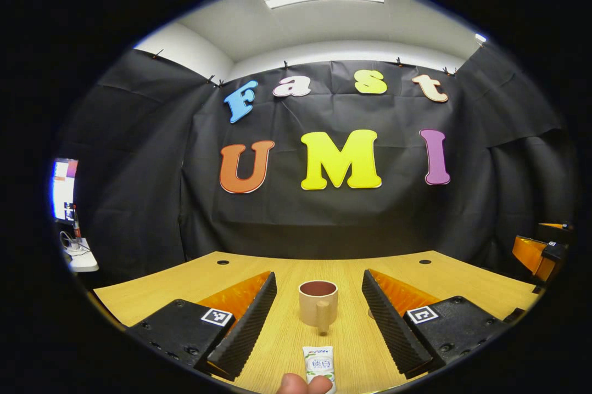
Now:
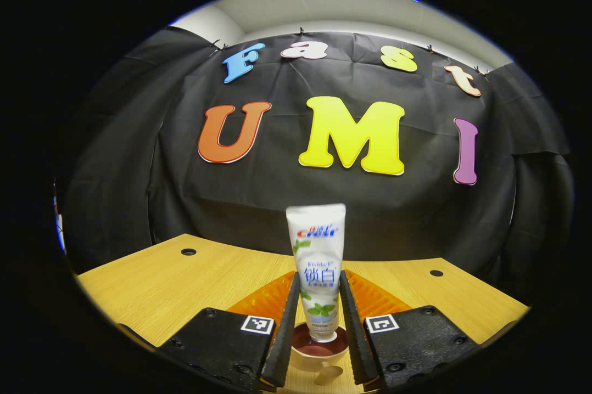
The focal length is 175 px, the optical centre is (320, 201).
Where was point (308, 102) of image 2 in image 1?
[302, 138]
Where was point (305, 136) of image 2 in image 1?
[303, 166]
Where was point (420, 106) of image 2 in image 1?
[391, 125]
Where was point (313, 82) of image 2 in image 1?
[303, 119]
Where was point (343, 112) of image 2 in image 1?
[329, 144]
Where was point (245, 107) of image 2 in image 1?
[253, 146]
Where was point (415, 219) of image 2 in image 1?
[399, 219]
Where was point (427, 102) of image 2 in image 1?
[397, 120]
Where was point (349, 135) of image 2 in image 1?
[336, 162]
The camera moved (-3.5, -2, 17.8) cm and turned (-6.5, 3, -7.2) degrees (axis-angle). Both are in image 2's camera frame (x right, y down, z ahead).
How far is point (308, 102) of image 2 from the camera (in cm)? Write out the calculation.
Match in image 1: (302, 138)
Lens distortion: too large to triangulate
Depth ≈ 50.8 cm
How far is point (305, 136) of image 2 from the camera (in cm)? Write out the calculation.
Match in image 1: (303, 166)
Lens distortion: too large to triangulate
Depth ≈ 52.6 cm
